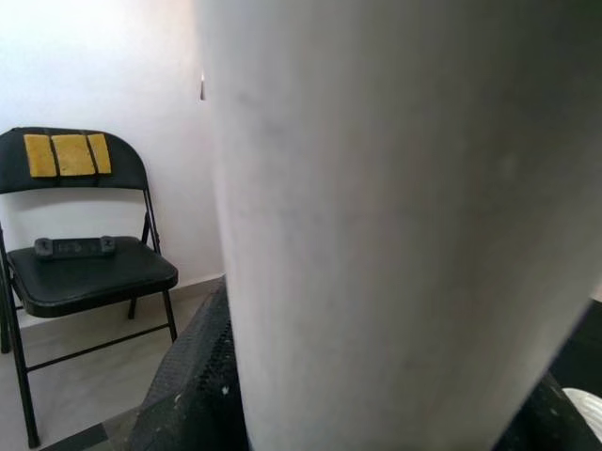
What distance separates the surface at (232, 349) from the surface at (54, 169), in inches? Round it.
45in
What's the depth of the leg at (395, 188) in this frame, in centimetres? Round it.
5cm
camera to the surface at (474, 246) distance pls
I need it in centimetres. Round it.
5cm
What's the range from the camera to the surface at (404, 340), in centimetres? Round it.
6cm
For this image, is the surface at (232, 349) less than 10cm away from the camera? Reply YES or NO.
YES
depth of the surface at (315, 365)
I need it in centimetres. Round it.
6cm
